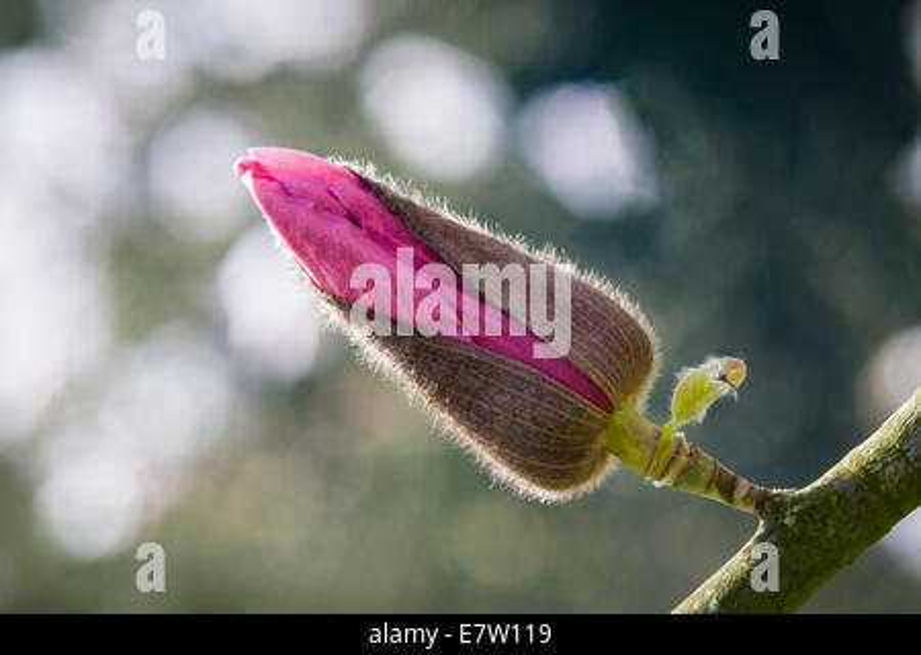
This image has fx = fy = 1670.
So how far away from us is the green stem in this picture, in cm? Number only. Answer: 25.1
Along the viewing direction, how far away is the fuzzy bud casing, in cm? Number only. Answer: 24.3
From where this photo was taken, how far away is the spot at (582,439), in cm? Number only. Answer: 25.2
what is distance of the spot at (549,373) to the camera
I need it in cm. Number only. Answer: 24.6
What's the depth to the spot at (332,213), in cm? Number only. Answer: 24.0
